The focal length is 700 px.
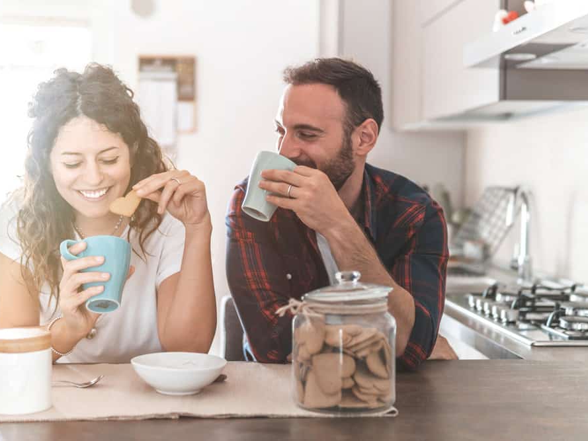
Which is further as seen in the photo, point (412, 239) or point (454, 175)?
point (454, 175)

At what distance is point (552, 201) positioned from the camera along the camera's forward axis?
2.70 m

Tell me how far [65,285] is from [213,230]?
8.20ft

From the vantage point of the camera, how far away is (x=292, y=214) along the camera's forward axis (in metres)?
1.62

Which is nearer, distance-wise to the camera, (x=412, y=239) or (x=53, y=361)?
(x=53, y=361)

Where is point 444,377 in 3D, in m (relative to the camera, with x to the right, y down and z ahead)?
(0.26, 0.27, 1.20)

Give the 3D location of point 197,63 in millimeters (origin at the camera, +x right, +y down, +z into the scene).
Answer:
(-488, -796, 3557)

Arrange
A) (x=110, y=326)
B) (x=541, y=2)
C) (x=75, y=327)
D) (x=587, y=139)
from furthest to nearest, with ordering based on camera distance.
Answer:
(x=587, y=139)
(x=541, y=2)
(x=110, y=326)
(x=75, y=327)

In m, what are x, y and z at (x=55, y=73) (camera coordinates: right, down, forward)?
(-0.48, -0.30, 1.42)

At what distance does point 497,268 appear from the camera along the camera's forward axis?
303 centimetres

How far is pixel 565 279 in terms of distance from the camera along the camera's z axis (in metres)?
2.57

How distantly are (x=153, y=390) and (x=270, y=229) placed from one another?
58 cm

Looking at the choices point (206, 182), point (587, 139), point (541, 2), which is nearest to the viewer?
point (541, 2)

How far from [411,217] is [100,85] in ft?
2.40

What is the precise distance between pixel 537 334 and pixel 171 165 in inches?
39.1

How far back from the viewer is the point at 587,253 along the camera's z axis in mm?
2432

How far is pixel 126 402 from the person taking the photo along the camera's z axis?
1019 mm

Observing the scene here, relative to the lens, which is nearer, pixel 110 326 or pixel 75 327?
pixel 75 327

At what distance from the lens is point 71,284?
3.60 ft

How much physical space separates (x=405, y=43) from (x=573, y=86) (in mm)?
1254

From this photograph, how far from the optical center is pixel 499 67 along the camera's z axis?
7.42ft

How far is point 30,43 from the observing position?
3727 mm

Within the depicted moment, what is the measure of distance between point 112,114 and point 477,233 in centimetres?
226
